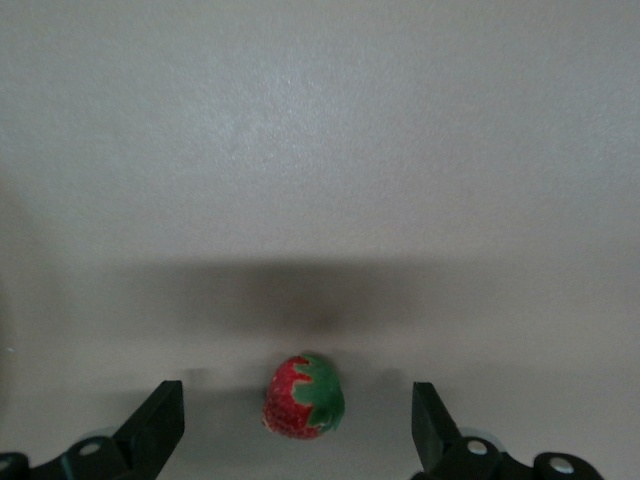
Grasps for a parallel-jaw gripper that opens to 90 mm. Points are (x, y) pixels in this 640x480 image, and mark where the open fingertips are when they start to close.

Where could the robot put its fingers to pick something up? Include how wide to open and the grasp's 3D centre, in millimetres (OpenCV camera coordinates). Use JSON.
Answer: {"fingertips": [[237, 393], [369, 386]], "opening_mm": 54, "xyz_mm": [-8, 60, 158]}

